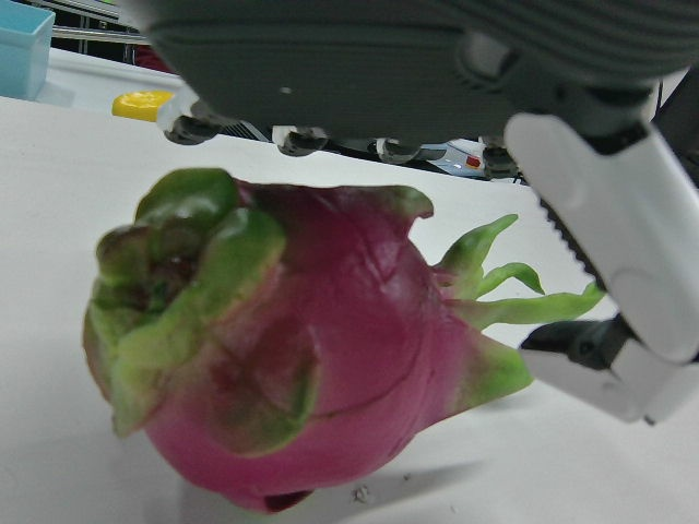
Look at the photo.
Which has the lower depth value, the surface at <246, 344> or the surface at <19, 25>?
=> surface at <246, 344>
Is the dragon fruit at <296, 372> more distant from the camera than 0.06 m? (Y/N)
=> Y
